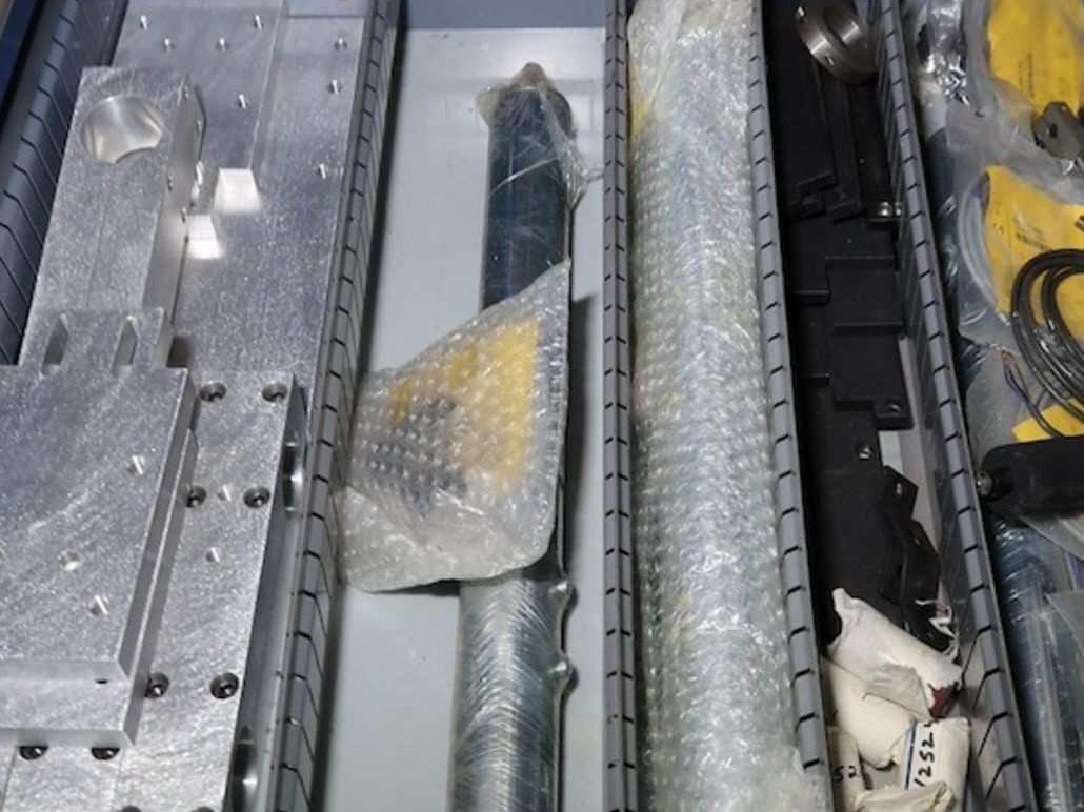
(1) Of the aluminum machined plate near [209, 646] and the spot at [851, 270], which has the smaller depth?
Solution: aluminum machined plate near [209, 646]
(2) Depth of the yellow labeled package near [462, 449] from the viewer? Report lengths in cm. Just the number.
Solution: 72.5
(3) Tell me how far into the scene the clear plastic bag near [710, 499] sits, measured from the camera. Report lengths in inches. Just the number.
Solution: 29.4
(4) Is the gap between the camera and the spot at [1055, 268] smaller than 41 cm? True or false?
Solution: false
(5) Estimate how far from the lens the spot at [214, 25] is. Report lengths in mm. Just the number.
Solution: 917
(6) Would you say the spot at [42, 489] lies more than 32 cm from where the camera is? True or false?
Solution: true
